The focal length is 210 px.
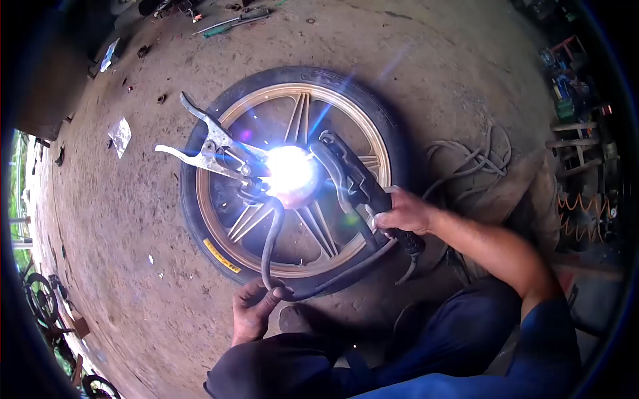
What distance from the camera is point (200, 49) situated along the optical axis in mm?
519

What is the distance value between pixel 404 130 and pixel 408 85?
0.176 meters

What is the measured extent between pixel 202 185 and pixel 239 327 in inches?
13.54

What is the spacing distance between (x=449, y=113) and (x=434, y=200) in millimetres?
316

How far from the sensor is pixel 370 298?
1.726 ft

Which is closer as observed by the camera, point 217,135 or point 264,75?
point 217,135

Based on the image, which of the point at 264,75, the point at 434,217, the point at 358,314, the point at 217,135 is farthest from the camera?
the point at 358,314

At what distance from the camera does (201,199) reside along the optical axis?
1.460 feet

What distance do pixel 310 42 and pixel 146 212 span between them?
2.554 feet

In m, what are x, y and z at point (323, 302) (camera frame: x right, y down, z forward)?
(0.005, 0.298, 0.513)

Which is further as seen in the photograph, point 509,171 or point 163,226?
point 509,171

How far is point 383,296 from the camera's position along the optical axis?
0.530 meters

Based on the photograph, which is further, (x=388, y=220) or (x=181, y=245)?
(x=181, y=245)

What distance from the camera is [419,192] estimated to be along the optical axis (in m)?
0.528

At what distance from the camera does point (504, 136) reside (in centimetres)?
58.2

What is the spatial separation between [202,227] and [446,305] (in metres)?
0.554

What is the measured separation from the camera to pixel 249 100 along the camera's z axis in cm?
46.2

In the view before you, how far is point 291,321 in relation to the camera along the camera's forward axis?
0.469 m

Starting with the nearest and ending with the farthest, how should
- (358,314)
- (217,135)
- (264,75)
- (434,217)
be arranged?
1. (217,135)
2. (434,217)
3. (264,75)
4. (358,314)

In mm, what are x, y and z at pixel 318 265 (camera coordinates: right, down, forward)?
(-7, 166, 461)

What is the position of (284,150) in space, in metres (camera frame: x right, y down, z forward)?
(-0.088, -0.103, 0.466)

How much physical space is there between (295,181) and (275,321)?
15.75 inches

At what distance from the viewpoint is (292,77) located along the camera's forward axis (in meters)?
0.457
